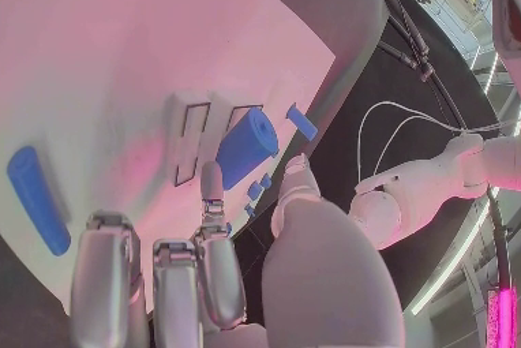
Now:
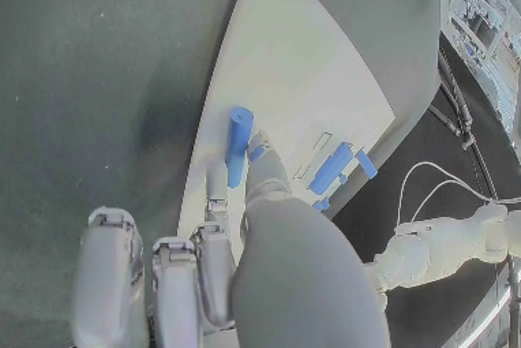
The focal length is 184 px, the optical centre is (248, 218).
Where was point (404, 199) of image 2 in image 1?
[363, 148]
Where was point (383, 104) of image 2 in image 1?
[311, 42]
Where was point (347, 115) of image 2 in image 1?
[243, 68]
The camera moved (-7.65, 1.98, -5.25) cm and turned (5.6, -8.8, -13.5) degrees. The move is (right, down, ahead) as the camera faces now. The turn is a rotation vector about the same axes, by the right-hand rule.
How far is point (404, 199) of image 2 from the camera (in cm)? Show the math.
Match in image 1: (363, 148)
Lens distortion: too large to triangulate
Depth ≈ 58.1 cm
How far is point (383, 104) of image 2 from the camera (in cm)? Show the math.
Match in image 1: (311, 42)
Lens distortion: too large to triangulate
Depth ≈ 21.2 cm
